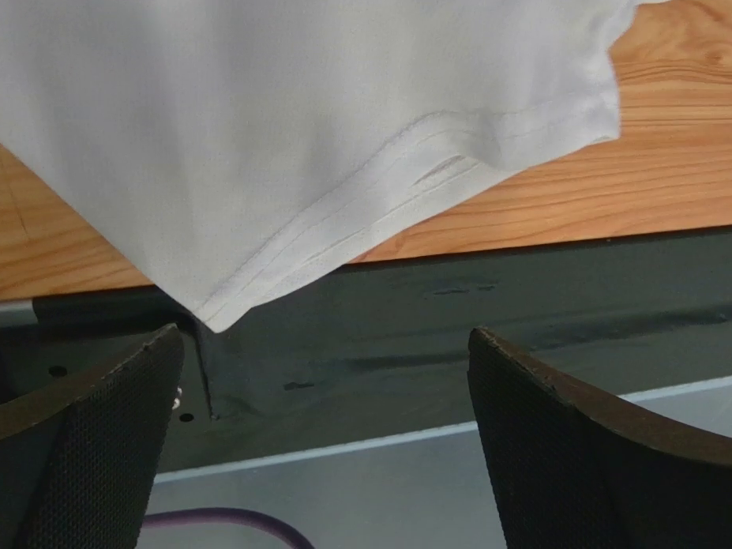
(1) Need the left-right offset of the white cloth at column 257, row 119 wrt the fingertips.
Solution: Left: 20 millimetres
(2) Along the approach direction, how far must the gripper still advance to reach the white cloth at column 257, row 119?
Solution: 49 millimetres
